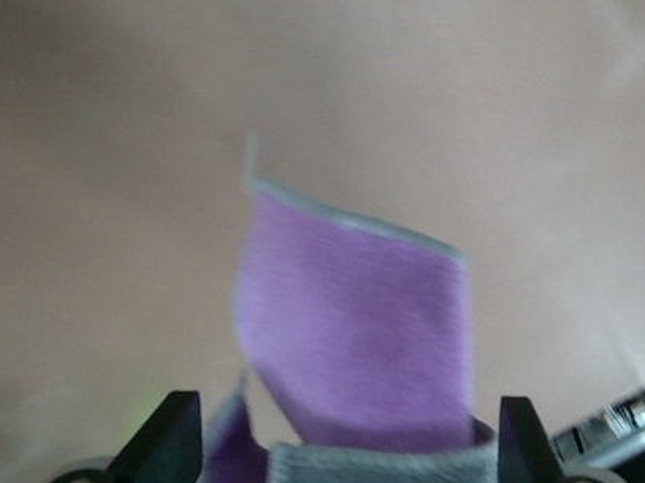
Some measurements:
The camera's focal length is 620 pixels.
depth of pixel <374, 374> About 17.5 centimeters from the camera.
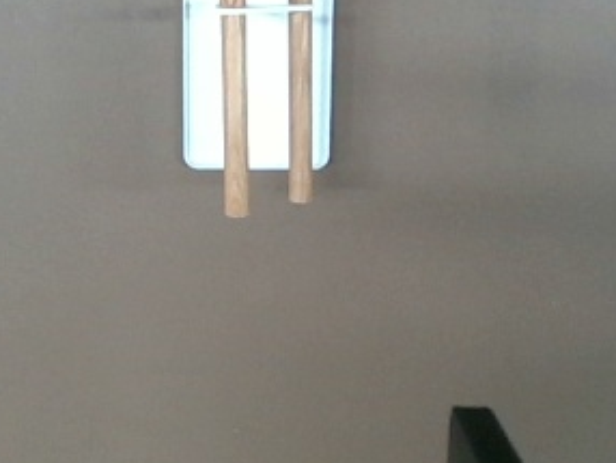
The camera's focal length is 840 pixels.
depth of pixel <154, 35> About 58.4 centimeters from the camera.
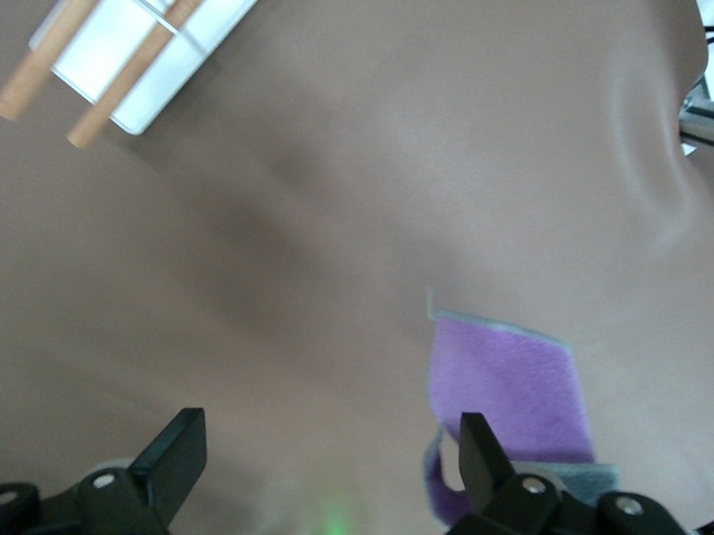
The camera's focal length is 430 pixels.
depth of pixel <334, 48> About 42.5 centimeters from the camera.
